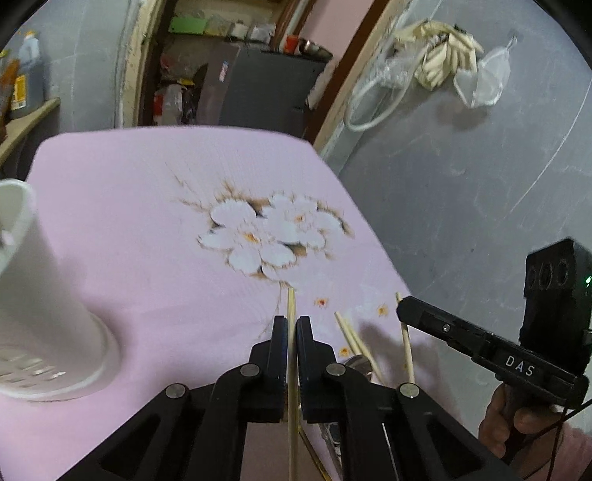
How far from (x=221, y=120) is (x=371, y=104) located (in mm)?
657

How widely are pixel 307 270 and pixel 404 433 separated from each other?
0.19 meters

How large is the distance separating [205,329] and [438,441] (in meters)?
0.16

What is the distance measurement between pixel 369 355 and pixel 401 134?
0.77 meters

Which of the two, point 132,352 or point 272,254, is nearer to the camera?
point 132,352

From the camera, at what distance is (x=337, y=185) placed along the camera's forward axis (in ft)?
1.23

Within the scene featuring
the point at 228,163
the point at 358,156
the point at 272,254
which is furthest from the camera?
the point at 358,156

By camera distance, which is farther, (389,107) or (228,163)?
(389,107)

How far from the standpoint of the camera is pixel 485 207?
494 millimetres

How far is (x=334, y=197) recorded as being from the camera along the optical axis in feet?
1.14

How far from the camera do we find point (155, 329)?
0.468 feet

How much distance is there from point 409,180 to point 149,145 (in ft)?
2.39

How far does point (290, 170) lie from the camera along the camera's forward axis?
1.148ft

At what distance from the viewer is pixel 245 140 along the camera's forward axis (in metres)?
0.36

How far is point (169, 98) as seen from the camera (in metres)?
1.14

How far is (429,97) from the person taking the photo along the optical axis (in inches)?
23.11

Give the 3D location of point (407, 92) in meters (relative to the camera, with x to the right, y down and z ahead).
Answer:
(0.385, -0.525, 0.651)

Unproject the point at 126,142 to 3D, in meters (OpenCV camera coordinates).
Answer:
(-0.236, -0.144, 0.254)

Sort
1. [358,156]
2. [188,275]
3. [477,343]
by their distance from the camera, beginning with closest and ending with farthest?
[477,343], [188,275], [358,156]

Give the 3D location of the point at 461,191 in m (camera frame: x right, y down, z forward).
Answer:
(0.471, -0.151, 0.556)

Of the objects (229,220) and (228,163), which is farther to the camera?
(228,163)

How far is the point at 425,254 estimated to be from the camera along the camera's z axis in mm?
676

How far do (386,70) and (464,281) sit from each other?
2.159 feet
